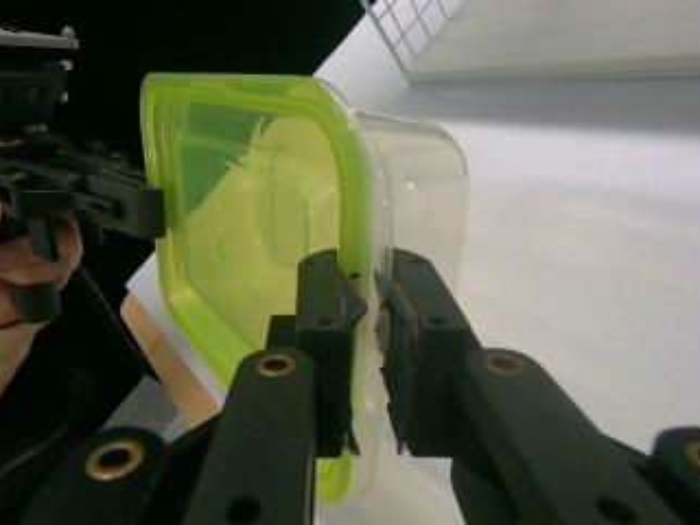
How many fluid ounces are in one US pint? 16 fluid ounces
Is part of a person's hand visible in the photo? Yes, part of a hand is visible at the left edge.
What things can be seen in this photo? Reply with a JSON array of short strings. ["clear plastic container", "green lid", "black gripper", "another black gripper device", "person's hand", "white table", "white wire rack"]
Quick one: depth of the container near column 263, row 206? Roughly 7.2 inches.
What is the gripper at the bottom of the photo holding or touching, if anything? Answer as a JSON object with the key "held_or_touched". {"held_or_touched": "plastic container with a green lid"}
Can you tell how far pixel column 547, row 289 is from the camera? Approximately 9.5 inches.
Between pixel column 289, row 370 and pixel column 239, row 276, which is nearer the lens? Pixel column 289, row 370, by the look of it.
